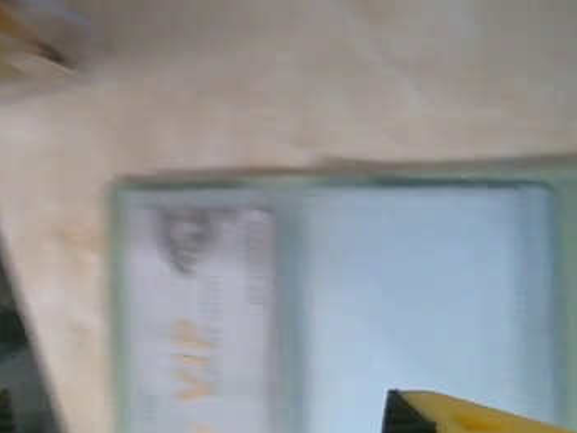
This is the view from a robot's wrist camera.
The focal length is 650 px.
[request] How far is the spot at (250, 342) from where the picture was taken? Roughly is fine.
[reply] It's 0.20 m away.
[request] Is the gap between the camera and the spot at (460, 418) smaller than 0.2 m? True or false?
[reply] true
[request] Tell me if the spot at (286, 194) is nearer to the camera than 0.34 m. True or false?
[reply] true
